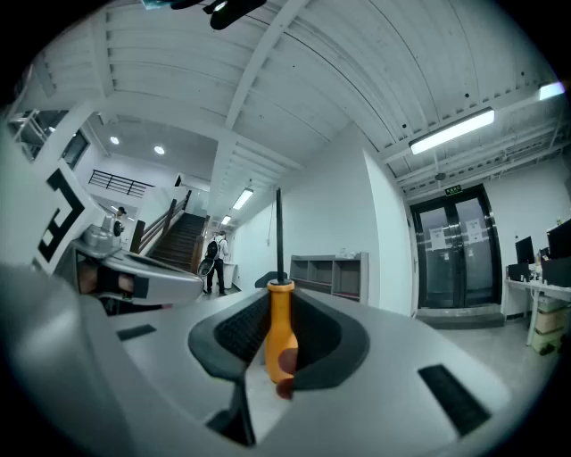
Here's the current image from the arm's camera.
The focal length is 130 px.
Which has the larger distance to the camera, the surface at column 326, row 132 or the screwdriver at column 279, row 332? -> surface at column 326, row 132
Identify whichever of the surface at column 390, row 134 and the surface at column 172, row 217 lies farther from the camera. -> surface at column 172, row 217
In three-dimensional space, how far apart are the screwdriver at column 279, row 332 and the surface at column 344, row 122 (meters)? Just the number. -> 2.01
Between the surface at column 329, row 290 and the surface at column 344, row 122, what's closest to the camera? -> surface at column 329, row 290
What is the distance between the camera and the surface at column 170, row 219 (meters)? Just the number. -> 3.88
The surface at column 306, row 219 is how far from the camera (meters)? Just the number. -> 1.70
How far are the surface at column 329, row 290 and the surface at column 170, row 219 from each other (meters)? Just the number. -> 5.20
